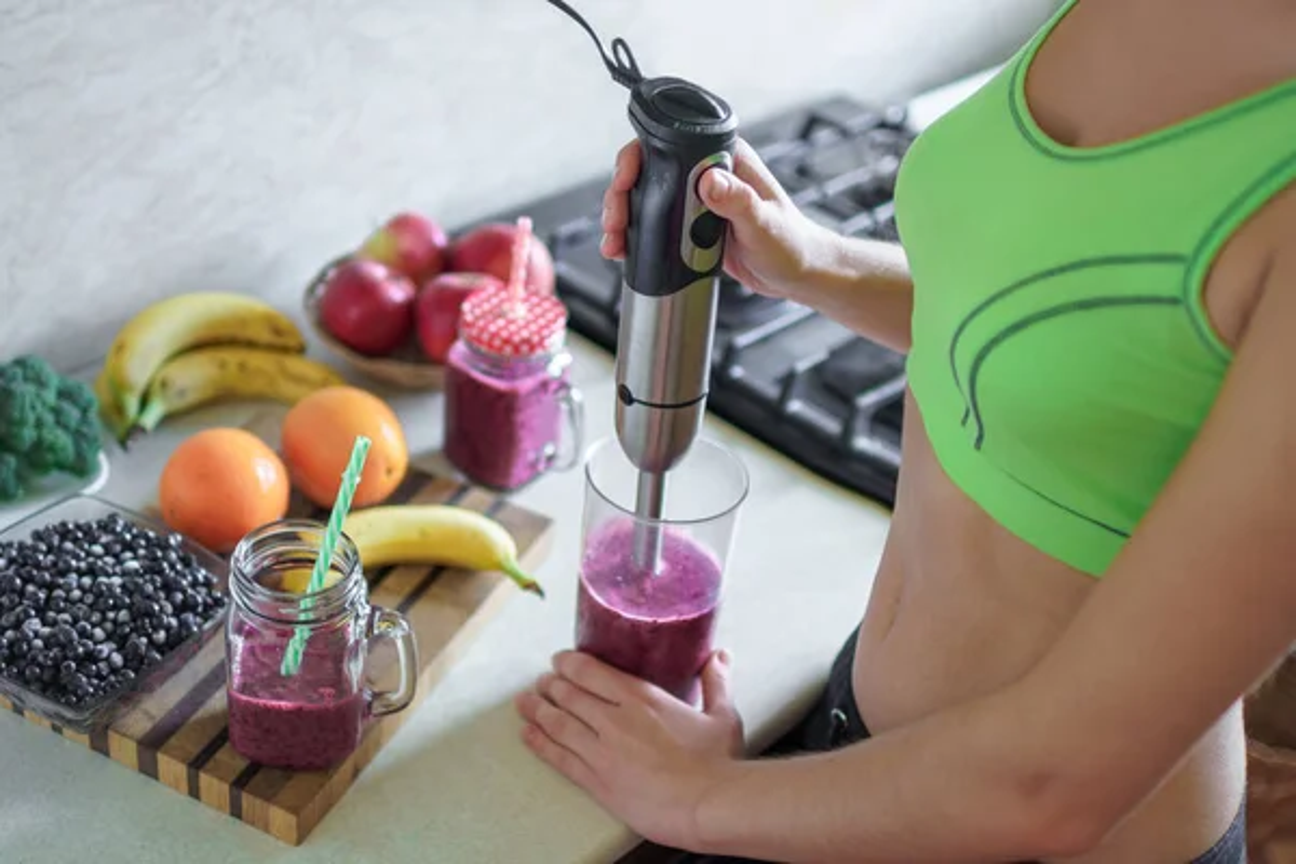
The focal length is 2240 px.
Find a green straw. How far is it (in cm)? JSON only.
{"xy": [327, 554], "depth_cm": 123.1}
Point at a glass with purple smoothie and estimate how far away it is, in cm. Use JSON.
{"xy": [681, 575], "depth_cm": 134.8}
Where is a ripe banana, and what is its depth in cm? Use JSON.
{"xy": [230, 381], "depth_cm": 158.2}
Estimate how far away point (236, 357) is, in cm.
158.3
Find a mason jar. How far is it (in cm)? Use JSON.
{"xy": [327, 659], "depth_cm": 126.4}
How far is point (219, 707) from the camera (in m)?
1.294
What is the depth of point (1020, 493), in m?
1.156
